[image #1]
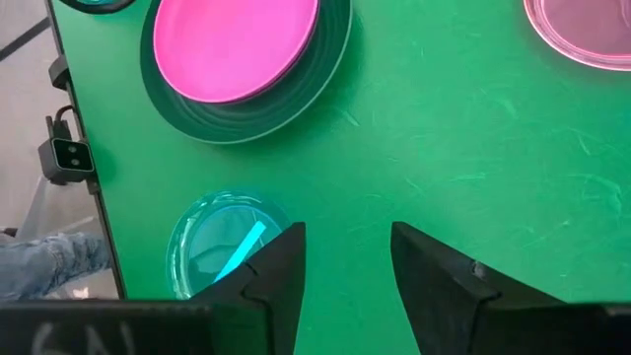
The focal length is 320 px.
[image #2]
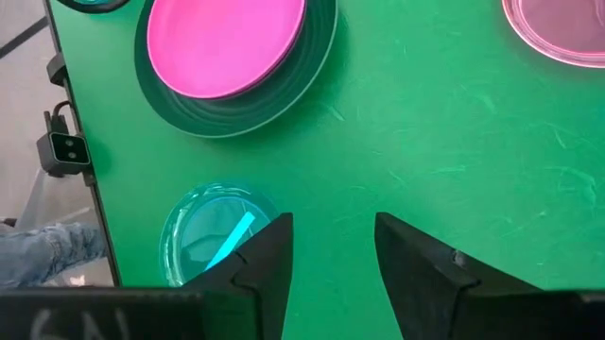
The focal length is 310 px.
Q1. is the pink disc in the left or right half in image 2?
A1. right

